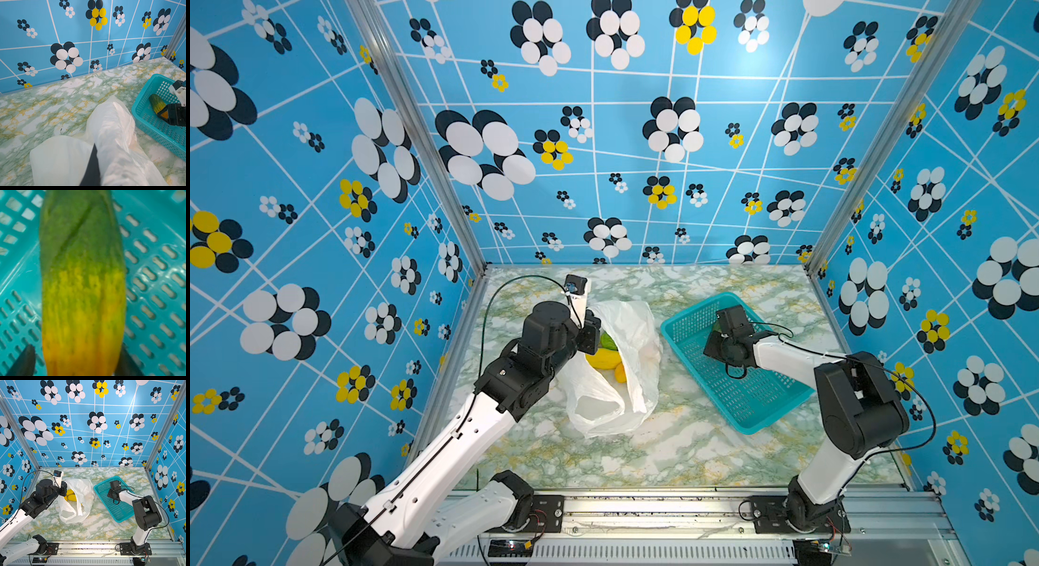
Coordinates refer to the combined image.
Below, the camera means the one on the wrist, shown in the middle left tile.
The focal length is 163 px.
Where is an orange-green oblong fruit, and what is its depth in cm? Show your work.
Pixel: (81, 269)
Endpoints: (42, 285), (125, 283)
Size in the image = sqrt((125 - 42)^2 + (285 - 283)^2) = 83 px
Actual size ≈ 3.6 cm
Distance = focal length * actual size / size in the image = 163 * 3.6 / 83 = 7.1 cm
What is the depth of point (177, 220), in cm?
10.1
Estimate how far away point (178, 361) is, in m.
0.102
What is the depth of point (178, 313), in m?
0.102
